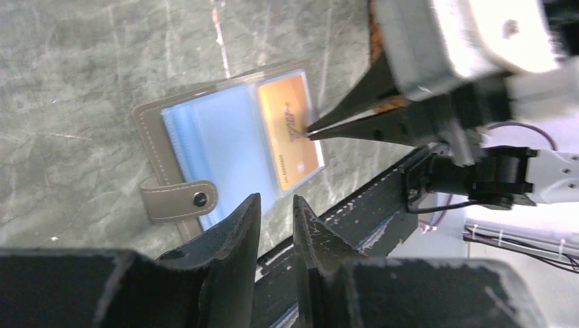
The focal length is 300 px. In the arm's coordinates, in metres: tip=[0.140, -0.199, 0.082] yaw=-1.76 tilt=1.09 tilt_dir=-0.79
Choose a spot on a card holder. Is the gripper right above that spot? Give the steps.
Card holder: at (205, 147)
Spot straight below the gripper: (210, 188)
Error right in the image: about -0.003 m
Error up in the image: about 0.026 m
Image right, in the arm's axes = (cos(yaw), sin(yaw)) = (cos(-1.76), sin(-1.76)) = (-0.188, -0.982)
Image up, in the arm's axes = (-sin(yaw), cos(yaw)) = (0.982, -0.188)
Move = error right * image right + error up * image up = -0.003 * (-0.188, -0.982) + 0.026 * (0.982, -0.188) = (0.026, -0.002) m
Goal = tip + move = (0.140, -0.199) + (0.026, -0.002) = (0.166, -0.201) m
Length of the move = sqrt(0.026^2 + (-0.002)^2) = 0.026 m
Lined up (within 0.02 m)? 0.026 >= 0.02, so no
